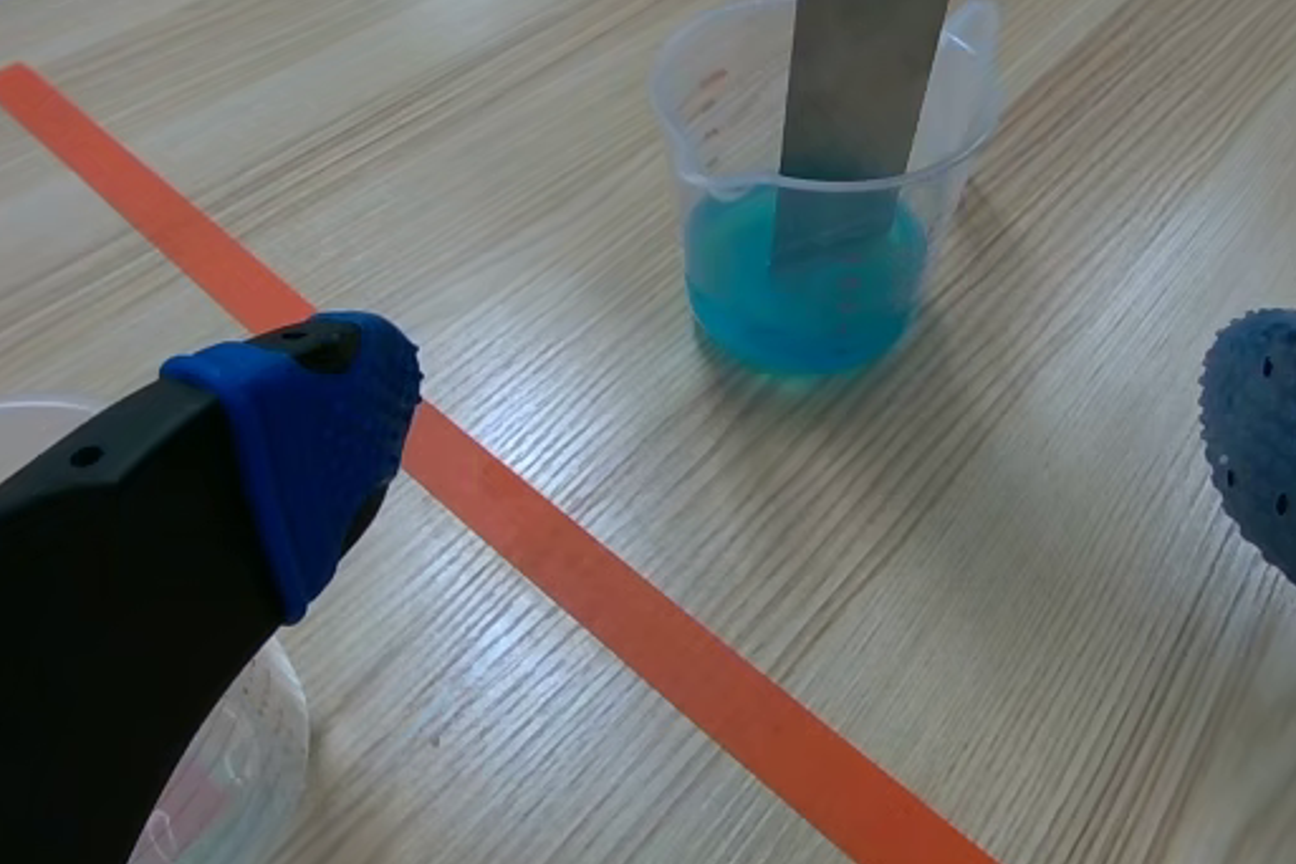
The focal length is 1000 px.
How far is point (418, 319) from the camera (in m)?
0.329
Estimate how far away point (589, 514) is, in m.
0.278
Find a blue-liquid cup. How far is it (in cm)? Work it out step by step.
Pixel: (829, 306)
Edge pixels: (675, 184), (963, 184)
Apparent size = 963 − 675 = 288 px
Real size ≈ 7.8 cm
Depth = focal length × real size / apparent size = 1000 × 7.8 / 288 = 27.1 cm
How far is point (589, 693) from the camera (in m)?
0.243
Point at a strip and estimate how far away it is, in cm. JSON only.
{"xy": [895, 837], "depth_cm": 22.2}
